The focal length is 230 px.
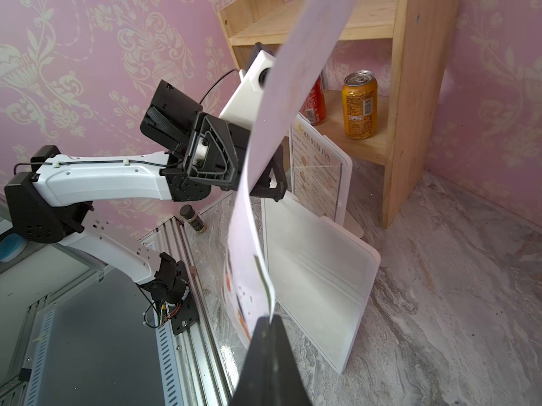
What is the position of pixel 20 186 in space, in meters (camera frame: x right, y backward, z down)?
(-0.334, -0.296, -0.021)

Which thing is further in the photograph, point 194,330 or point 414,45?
point 194,330

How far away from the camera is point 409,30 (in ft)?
0.97

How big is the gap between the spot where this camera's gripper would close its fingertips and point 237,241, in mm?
37

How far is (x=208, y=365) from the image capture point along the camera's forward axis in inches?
20.60

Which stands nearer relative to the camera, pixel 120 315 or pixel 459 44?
pixel 459 44

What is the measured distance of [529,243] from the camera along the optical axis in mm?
484

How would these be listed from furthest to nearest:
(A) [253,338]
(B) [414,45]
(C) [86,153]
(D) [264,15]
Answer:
(C) [86,153]
(D) [264,15]
(B) [414,45]
(A) [253,338]

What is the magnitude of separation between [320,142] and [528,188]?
1.513ft

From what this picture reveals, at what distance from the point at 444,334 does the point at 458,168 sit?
384 millimetres

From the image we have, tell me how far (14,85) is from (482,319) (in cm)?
108.1

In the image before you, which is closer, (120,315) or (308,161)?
(308,161)

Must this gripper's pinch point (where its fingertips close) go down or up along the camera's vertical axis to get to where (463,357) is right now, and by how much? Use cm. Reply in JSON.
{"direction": "down", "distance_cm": 20.4}

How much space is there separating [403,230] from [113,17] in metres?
0.85

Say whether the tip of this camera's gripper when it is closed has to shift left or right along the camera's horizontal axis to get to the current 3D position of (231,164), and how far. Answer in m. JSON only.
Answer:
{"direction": "left", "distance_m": 0.034}

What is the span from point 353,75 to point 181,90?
48.9cm

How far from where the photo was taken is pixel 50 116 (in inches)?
22.11

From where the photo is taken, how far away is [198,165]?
23.9cm

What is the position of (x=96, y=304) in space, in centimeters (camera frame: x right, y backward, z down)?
(-56.5, -72.9, 30.6)

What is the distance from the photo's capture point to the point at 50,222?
0.34 m

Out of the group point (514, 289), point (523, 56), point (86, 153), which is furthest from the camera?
point (86, 153)

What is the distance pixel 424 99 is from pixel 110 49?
0.72m

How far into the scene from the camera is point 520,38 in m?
0.38

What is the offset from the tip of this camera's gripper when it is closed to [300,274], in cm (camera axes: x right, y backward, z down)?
(5.6, -32.4, 7.3)

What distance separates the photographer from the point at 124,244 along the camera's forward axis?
474 mm

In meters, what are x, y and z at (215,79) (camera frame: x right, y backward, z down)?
(-0.174, -0.700, -0.361)

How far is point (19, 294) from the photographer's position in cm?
80.5
